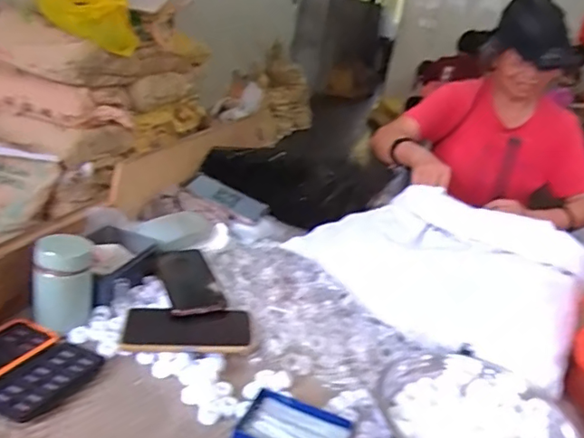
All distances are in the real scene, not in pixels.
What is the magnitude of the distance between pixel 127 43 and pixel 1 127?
1.943 feet

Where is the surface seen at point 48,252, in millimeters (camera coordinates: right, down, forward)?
(-293, 41, 648)

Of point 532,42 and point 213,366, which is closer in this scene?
point 213,366

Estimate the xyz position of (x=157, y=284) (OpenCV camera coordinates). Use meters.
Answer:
(-0.197, 0.096, 0.783)

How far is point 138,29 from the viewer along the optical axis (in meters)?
2.267

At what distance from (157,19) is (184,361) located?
2006mm

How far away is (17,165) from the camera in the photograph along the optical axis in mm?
2036

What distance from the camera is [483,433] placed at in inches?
23.35

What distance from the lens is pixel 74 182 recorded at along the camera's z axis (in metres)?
2.106

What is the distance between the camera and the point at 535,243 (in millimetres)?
820

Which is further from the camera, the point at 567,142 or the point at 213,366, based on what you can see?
the point at 567,142

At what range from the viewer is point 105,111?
85.56 inches

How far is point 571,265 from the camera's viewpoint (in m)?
0.818

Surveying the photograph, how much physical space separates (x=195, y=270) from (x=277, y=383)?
222 millimetres

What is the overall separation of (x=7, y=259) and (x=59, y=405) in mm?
206

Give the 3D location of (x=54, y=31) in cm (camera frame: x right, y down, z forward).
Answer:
(-88.8, -70.4, 201.5)

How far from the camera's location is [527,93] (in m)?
1.391

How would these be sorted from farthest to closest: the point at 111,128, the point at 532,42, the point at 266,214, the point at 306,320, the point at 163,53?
the point at 163,53 → the point at 111,128 → the point at 532,42 → the point at 266,214 → the point at 306,320

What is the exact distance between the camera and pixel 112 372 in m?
0.630

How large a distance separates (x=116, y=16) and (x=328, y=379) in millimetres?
1816

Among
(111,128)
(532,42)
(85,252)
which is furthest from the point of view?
(111,128)

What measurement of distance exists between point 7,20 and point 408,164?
61.29 inches

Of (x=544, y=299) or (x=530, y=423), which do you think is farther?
(x=544, y=299)
